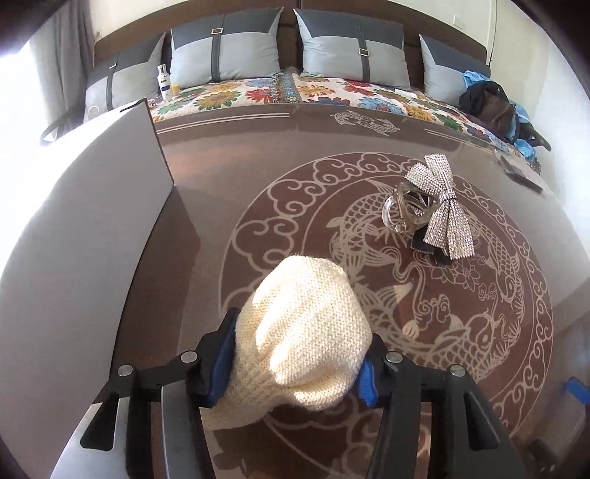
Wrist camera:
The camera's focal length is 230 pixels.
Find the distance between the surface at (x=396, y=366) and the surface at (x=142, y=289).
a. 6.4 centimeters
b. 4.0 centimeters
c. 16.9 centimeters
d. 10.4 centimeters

c

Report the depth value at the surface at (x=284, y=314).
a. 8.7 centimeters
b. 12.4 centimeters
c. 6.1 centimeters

a

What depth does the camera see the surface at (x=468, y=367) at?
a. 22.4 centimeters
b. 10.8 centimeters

b

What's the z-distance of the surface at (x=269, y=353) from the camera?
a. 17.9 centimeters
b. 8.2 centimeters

b

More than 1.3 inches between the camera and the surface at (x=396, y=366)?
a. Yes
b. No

a

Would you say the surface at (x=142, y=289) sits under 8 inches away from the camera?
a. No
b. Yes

b

